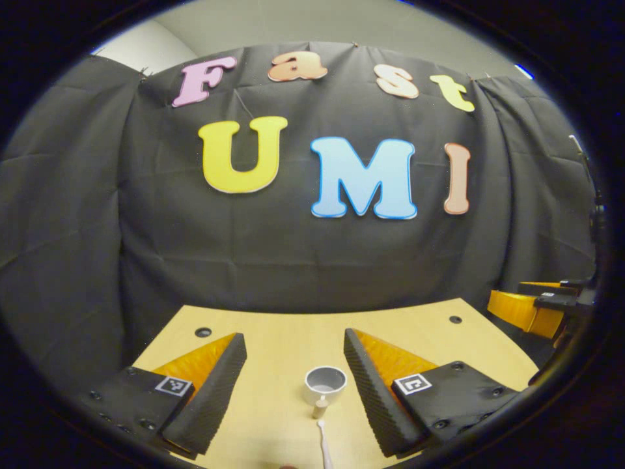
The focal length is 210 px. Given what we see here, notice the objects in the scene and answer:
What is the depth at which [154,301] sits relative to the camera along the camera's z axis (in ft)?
2.335

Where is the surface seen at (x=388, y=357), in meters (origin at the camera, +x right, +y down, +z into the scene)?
(0.044, 0.076, 0.089)

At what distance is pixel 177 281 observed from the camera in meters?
0.707

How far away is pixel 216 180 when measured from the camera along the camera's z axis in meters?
0.660

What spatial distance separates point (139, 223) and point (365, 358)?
0.949 meters

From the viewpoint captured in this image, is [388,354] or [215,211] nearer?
[388,354]

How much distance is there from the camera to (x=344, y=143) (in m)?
0.645

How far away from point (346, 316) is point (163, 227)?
0.800 meters

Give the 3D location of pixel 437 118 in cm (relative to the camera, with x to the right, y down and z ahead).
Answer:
(56.9, -56.9, 64.5)

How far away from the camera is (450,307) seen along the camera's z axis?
0.659 meters

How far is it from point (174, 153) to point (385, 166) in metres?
0.804

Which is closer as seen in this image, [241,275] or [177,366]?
[177,366]

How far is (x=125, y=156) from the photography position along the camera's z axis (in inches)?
22.96

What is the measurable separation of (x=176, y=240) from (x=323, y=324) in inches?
25.66

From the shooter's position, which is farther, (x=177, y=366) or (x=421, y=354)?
(x=421, y=354)

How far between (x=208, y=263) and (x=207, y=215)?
0.210m

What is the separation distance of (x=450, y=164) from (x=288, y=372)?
3.230 feet

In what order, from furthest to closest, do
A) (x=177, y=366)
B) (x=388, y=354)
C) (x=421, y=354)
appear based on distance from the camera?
(x=421, y=354), (x=388, y=354), (x=177, y=366)

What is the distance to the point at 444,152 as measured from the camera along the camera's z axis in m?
0.675

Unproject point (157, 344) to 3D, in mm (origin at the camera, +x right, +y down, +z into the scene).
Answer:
(-445, 374, 397)

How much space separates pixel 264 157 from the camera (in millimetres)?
661

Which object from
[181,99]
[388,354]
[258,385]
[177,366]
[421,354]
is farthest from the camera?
[181,99]

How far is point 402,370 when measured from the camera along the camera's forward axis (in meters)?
0.073
